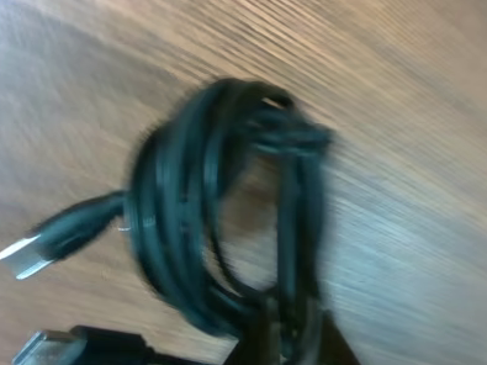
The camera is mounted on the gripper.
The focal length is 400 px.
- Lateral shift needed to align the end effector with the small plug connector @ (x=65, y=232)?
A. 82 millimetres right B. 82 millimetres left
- B
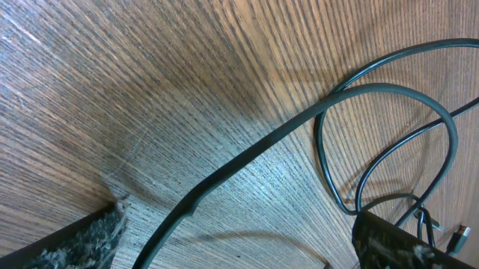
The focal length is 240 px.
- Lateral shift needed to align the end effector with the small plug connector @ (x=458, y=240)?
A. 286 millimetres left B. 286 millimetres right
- B
